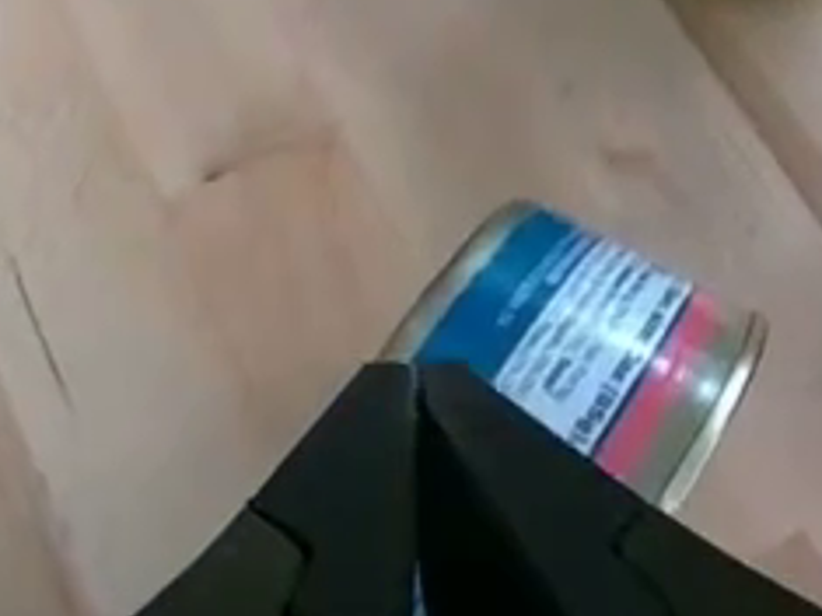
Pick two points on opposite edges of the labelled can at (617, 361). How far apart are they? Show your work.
True span ≈ 4.4 cm
Opposite edges: (445, 268), (725, 419)
Apparent span = √((725 - 445)² + (419 - 268)²) = 318 px
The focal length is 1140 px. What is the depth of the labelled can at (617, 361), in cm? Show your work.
Distance from the camera = focal length · true span / apparent span = 1140 · 4.4 / 318 = 15.8 cm
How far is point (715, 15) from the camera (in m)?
0.277
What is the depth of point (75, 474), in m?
0.229
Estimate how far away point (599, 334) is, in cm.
15.9
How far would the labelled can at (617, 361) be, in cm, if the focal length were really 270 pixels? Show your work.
Distance from the camera = focal length · true span / apparent span = 270 · 4.4 / 318 = 3.7 cm
